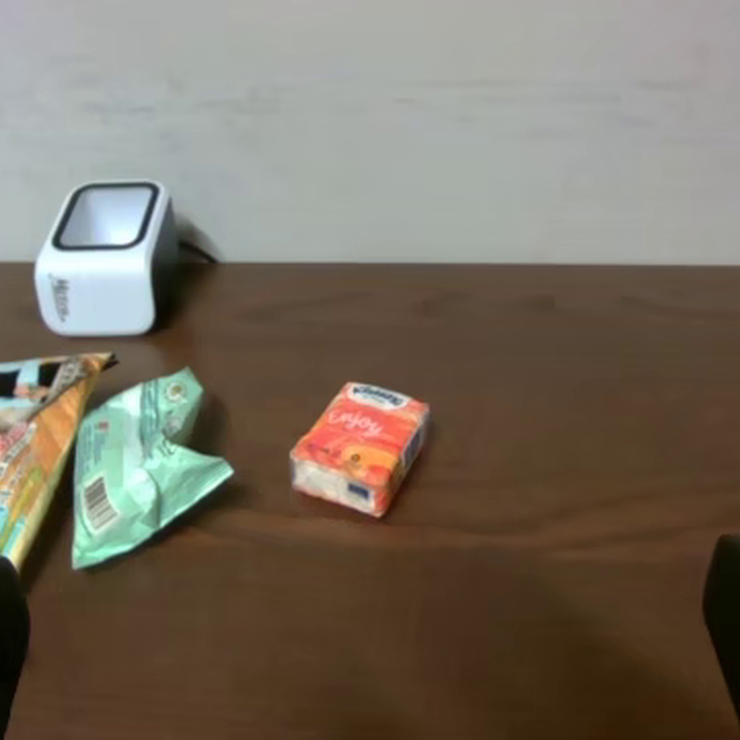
The small green tissue pack seen at (144, 475), as compared with the orange carton seen at (350, 459), is found further to the left in the image.
The correct sideways move for the gripper to line up with the barcode seen at (99, 512) is to the left.
